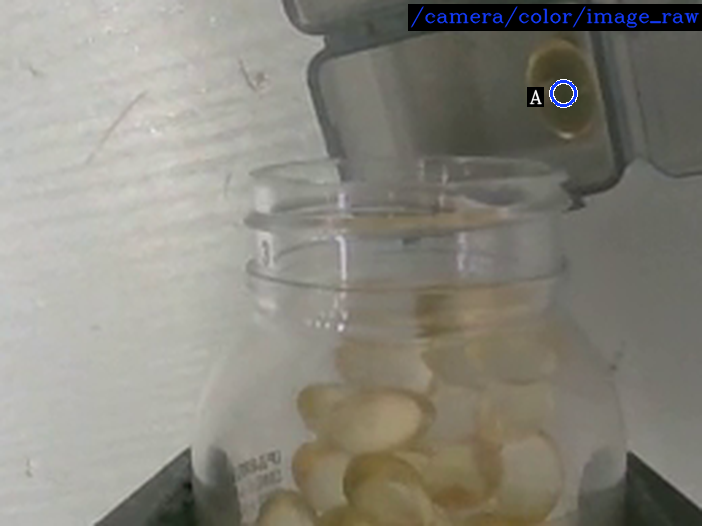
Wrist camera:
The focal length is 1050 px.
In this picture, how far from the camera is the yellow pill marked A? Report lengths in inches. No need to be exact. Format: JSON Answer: {"value_in": 5}
